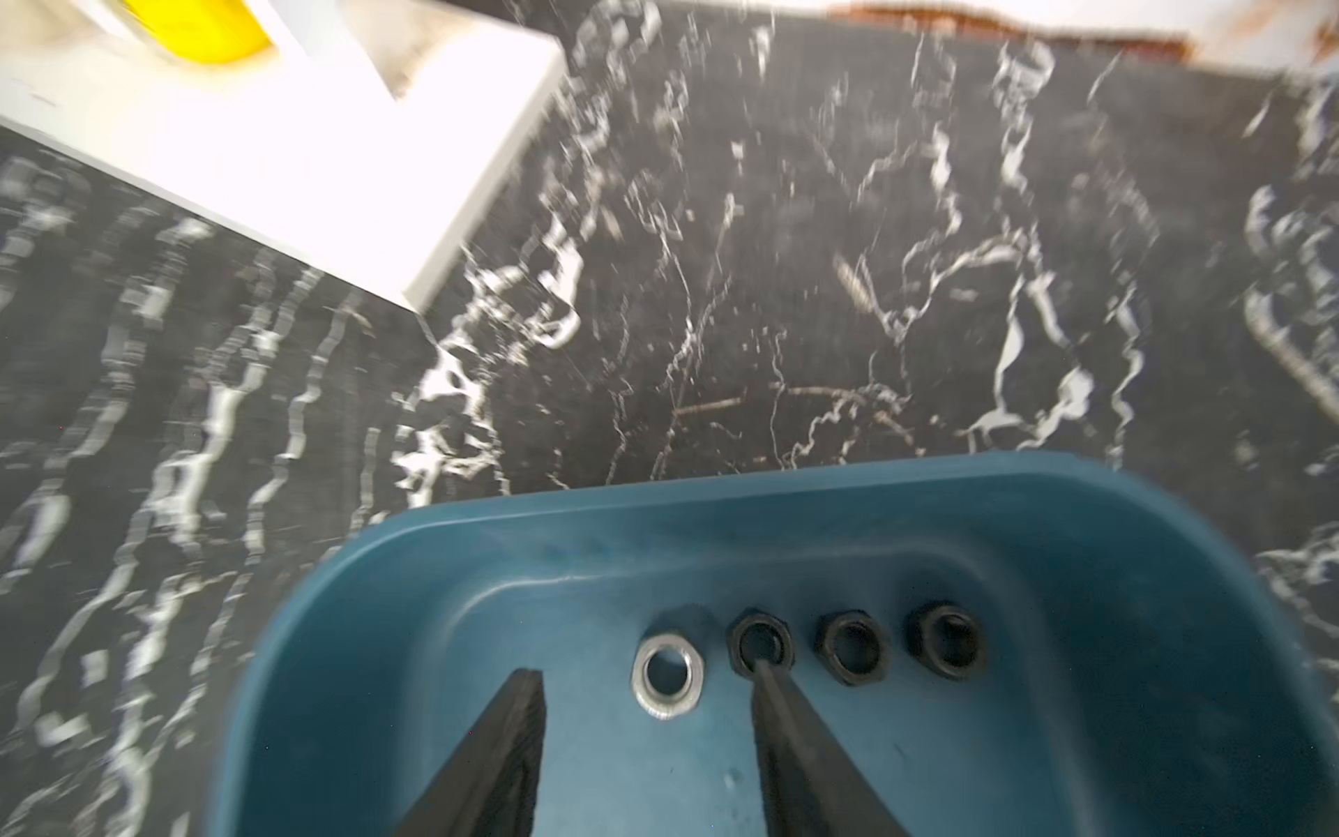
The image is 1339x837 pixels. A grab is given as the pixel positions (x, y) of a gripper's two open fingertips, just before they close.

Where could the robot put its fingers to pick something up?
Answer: [[664, 746], [672, 598]]

